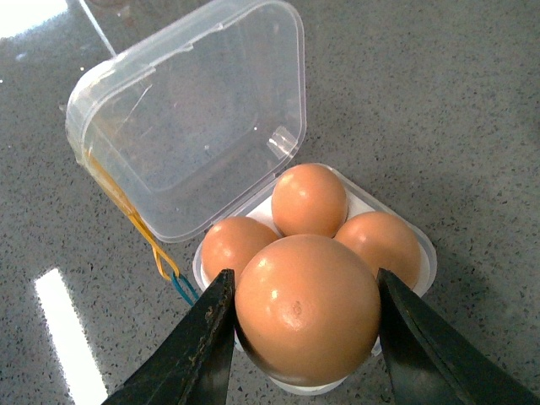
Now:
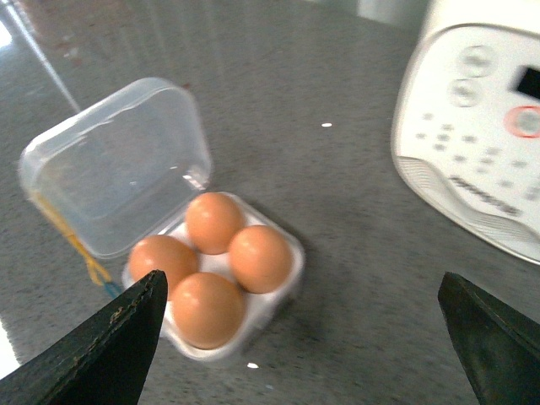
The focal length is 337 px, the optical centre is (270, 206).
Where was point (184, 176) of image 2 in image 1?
[269, 140]
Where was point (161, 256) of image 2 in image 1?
[244, 246]
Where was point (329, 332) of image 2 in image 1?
hidden
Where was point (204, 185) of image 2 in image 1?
[291, 153]
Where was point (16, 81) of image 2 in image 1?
[70, 36]
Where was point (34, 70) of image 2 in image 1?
[88, 24]
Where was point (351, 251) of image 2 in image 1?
[486, 250]
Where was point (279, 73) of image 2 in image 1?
[368, 20]
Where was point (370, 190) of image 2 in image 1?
[507, 167]
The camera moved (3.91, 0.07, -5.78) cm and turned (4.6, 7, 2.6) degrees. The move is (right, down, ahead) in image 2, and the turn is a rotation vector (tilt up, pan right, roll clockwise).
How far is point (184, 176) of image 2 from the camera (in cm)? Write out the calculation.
Match in image 1: (269, 140)
Lens distortion: small
Corrected for the turn = (269, 140) rotated by (-4.6, -7, -2.6) degrees = (225, 168)
Parallax in x = 225 − 184 = 41 px
Pixels from centre = 225 − 270 = -45 px
Depth = (focal length × move right − pixels from centre × move ahead) / parallax = (337 × 3.91 − (-45) × (-5.78)) / 41 = (1317.67 − 260.1) / 41 = 1057.57 / 41 = 25.8 cm
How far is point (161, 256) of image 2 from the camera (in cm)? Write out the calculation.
Match in image 1: (244, 246)
Lens distortion: small
Corrected for the turn = (244, 246) rotated by (-4.6, -7, -2.6) degrees = (204, 277)
Parallax in x = 204 − 161 = 43 px
Pixels from centre = 204 − 270 = -66 px
Depth = (focal length × move right − pixels from centre × move ahead) / parallax = (337 × 3.91 − (-66) × (-5.78)) / 43 = (1317.67 − 381.48) / 43 = 936.19 / 43 = 21.8 cm
